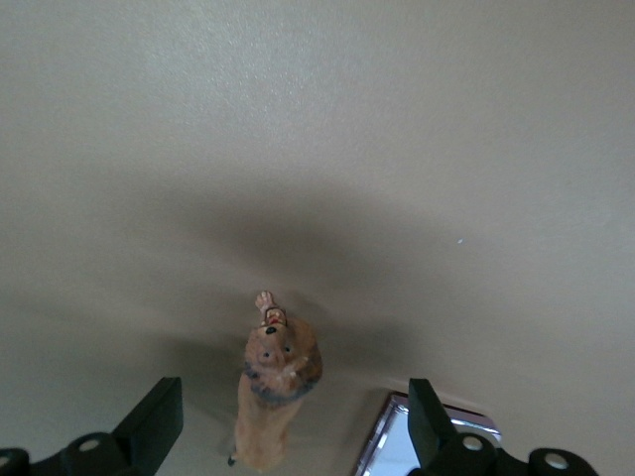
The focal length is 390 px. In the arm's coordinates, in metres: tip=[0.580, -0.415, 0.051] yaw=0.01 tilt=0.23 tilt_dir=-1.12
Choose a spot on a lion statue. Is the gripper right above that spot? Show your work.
Lion statue: at (276, 387)
Spot straight below the gripper: (296, 387)
Offset right in the picture ~ -0.008 m
Offset up in the picture ~ 0.007 m
Picture right, in the arm's axes = (cos(yaw), sin(yaw)) = (cos(0.01), sin(0.01)) = (1.000, 0.010)
Picture up, in the arm's axes = (-sin(yaw), cos(yaw)) = (-0.010, 1.000)
Move = offset right * picture right + offset up * picture up = -0.008 * (1.000, 0.010) + 0.007 * (-0.010, 1.000) = (-0.008, 0.007) m
New position = tip + move = (0.580, -0.415) + (-0.008, 0.007) = (0.572, -0.408) m
Distance to move = sqrt((-0.008)**2 + 0.007**2) = 0.011 m
Lined up (within 0.02 m)? 0.011 < 0.02, so yes
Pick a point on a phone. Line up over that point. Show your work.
Phone: at (394, 449)
Spot straight below the gripper: (296, 387)
Offset right in the picture ~ 0.060 m
Offset up in the picture ~ -0.086 m
Picture right, in the arm's axes = (cos(yaw), sin(yaw)) = (cos(0.01), sin(0.01)) = (1.000, 0.010)
Picture up, in the arm's axes = (-sin(yaw), cos(yaw)) = (-0.010, 1.000)
Move = offset right * picture right + offset up * picture up = 0.060 * (1.000, 0.010) + (-0.086) * (-0.010, 1.000) = (0.061, -0.085) m
New position = tip + move = (0.580, -0.415) + (0.061, -0.085) = (0.641, -0.500) m
Distance to move = sqrt(0.061**2 + (-0.085)**2) = 0.105 m
Lined up to begin with (within 0.02 m)? 0.105 >= 0.02, so no
